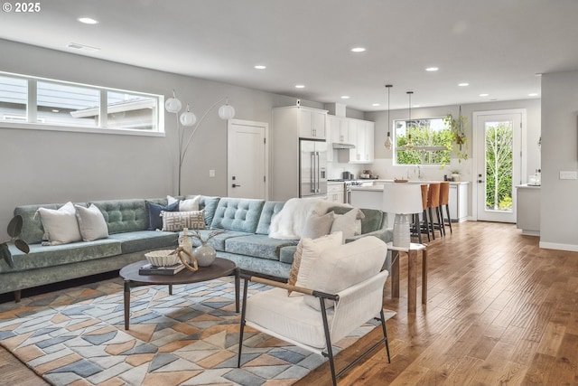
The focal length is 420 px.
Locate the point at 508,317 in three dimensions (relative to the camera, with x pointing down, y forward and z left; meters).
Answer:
(1.06, 3.55, -1.87)

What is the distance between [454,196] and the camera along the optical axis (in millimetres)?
9125

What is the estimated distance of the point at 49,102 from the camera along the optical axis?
5.03 metres

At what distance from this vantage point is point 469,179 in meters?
9.62

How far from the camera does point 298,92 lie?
315 inches

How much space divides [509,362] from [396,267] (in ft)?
4.69

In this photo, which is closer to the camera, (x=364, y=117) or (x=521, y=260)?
(x=521, y=260)

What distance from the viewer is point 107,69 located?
18.0 ft

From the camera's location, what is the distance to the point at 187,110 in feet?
19.3

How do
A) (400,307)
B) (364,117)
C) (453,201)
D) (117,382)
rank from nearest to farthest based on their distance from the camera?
(117,382)
(400,307)
(453,201)
(364,117)

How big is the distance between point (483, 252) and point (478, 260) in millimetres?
597

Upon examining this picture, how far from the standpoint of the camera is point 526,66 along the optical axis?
5875 millimetres

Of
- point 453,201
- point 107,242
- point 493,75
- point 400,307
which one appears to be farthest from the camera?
point 453,201

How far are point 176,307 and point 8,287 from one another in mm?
1565

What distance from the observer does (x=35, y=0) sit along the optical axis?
351cm

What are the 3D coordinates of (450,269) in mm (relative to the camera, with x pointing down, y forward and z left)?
(959, 5203, -2014)

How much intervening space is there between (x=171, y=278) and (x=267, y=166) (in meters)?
4.84

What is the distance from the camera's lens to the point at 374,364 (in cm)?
272

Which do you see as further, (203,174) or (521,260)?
(203,174)

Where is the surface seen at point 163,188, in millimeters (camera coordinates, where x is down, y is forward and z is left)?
(-67, 6191, 1859)

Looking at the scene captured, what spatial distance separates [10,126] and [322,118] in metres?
5.45

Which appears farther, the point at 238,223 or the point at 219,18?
the point at 238,223

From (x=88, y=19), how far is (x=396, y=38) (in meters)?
3.11
